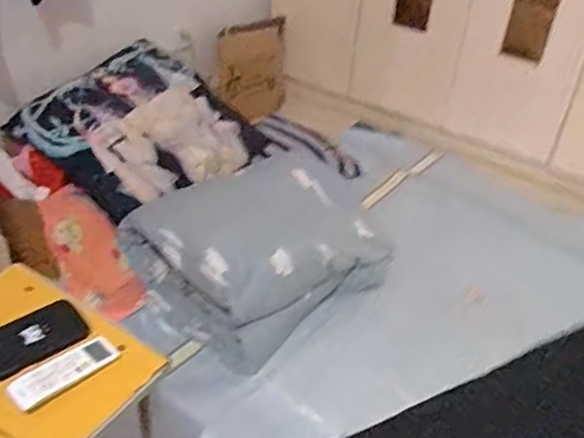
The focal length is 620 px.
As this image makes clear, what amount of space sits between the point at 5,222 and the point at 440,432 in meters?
1.43

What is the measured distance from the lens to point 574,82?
2.08m

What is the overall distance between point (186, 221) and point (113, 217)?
0.21 m

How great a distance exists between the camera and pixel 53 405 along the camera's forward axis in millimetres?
849

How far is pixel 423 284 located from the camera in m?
2.64

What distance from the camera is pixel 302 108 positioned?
2.69 metres

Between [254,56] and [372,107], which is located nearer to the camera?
[254,56]

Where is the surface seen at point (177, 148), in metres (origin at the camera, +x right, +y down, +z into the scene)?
(-0.328, -0.203, 1.775)

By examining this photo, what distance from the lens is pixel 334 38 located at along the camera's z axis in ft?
7.91

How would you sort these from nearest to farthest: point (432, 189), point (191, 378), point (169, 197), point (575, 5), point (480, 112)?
point (191, 378) → point (169, 197) → point (575, 5) → point (480, 112) → point (432, 189)

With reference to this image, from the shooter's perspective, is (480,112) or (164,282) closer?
(164,282)

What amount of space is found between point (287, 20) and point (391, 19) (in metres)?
0.42

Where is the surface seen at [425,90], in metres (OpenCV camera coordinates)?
(0.511, -0.495, 2.382)

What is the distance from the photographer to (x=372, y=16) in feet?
7.53

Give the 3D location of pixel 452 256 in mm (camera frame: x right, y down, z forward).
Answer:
(669, 156, 2598)

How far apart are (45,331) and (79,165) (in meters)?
0.80

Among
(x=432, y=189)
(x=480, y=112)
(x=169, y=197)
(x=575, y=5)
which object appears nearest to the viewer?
(x=169, y=197)

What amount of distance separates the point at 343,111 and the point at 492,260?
871 millimetres

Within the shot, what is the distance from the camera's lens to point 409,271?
8.708 feet

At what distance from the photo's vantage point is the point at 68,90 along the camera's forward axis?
1.68 meters

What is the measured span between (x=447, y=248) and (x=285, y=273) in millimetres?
1322

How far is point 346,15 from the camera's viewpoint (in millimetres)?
2334

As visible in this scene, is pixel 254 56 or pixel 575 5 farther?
pixel 254 56
